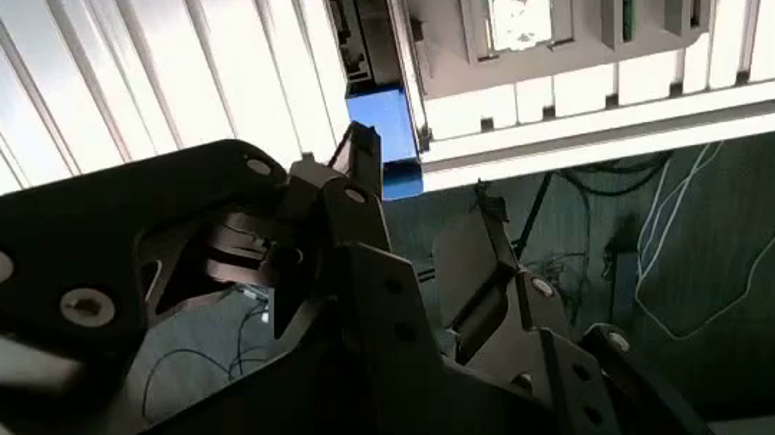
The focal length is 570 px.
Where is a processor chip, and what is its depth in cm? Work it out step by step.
Position in the image: (521, 6)
Endpoints: (489, 19), (550, 13)
Apparent size = sqrt((550 - 489)**2 + (19 - 13)**2) = 61 px
Real size ~ 3.4 cm
Depth = focal length * real size / apparent size = 570 * 3.4 / 61 = 31.8 cm
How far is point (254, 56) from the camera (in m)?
0.344
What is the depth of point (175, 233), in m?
0.088
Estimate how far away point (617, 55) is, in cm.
33.4
